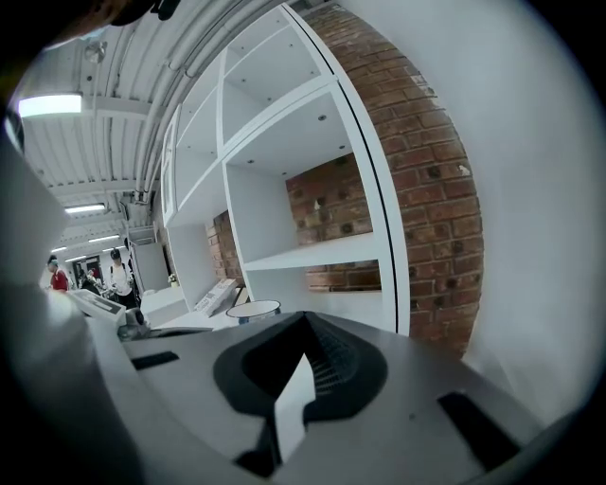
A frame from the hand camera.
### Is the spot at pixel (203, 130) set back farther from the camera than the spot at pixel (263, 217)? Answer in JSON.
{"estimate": true}

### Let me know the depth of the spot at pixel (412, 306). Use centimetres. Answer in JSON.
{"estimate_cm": 40.5}

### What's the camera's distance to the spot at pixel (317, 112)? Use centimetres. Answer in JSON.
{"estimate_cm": 18.9}

